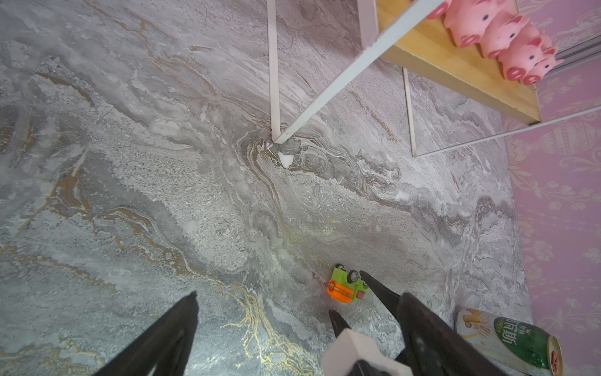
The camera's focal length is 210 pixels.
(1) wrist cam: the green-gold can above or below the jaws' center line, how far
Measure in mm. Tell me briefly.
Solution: 251 mm down.
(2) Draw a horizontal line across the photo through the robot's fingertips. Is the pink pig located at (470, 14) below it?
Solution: No.
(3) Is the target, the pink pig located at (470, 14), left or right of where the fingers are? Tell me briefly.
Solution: Right!
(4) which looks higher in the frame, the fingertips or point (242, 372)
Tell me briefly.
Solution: The fingertips are higher in the frame.
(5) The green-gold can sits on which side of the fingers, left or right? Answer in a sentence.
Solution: For the green-gold can, it's right.
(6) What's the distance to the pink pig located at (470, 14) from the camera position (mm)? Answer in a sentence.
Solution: I'd say 146 mm.
